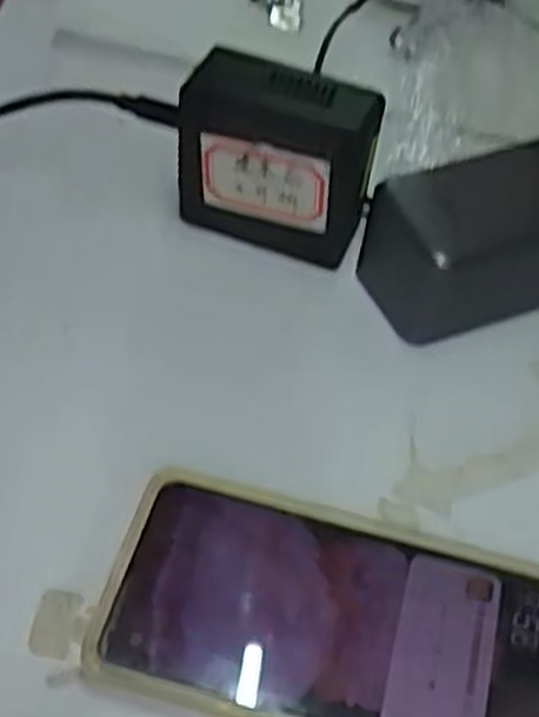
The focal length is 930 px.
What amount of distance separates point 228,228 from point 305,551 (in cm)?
16.5

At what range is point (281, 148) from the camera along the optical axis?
378mm

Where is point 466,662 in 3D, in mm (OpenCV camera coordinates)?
(64, 98, 295)

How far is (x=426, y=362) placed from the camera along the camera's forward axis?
1.321ft

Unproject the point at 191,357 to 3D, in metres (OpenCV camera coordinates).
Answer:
(-0.037, 0.000, 0.437)

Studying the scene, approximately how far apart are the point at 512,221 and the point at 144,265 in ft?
0.55

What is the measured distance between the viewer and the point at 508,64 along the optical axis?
51.1 cm

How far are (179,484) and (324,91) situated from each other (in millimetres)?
172

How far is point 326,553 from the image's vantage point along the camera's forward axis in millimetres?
315

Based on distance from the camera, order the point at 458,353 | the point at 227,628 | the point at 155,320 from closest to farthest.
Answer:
the point at 227,628
the point at 458,353
the point at 155,320

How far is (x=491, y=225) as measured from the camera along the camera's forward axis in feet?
1.19

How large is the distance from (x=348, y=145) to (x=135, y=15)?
1.037ft

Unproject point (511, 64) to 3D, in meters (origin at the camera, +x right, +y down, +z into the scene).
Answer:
(0.127, -0.154, 0.511)

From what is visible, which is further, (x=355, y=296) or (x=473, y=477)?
(x=355, y=296)

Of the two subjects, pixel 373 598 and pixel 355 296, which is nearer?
pixel 373 598

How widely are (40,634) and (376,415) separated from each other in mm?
179

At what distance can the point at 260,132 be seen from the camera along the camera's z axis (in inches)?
14.89

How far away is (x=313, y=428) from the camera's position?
0.42 metres

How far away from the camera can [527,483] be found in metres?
0.36

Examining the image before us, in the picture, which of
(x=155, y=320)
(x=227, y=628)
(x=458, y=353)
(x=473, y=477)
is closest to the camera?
(x=227, y=628)

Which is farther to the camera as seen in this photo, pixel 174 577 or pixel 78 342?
pixel 78 342

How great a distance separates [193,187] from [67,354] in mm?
102

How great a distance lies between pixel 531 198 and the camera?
377mm
